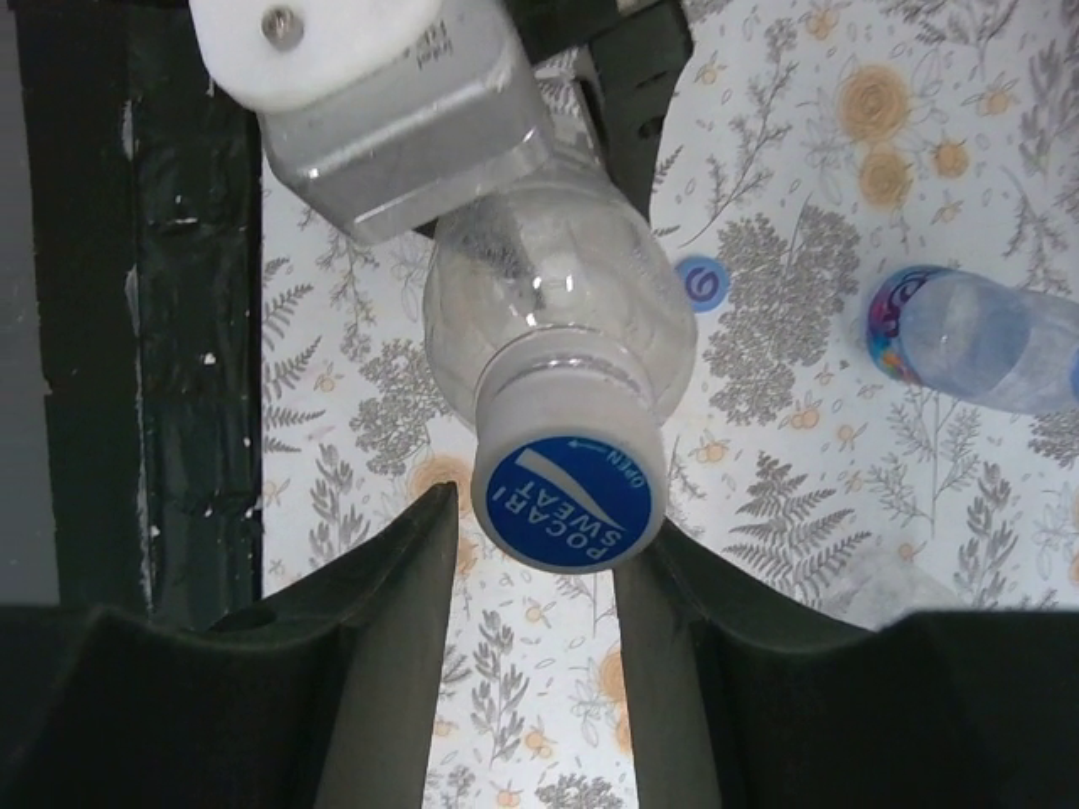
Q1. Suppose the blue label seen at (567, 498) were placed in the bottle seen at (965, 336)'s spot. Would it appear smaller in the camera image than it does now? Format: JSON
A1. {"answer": "yes"}

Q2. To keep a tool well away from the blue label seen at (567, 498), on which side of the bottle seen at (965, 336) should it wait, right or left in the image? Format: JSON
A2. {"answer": "right"}

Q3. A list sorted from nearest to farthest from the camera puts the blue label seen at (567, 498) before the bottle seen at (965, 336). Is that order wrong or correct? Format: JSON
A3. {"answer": "correct"}

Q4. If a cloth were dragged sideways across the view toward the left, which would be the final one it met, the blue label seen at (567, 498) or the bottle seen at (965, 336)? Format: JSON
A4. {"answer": "the blue label"}

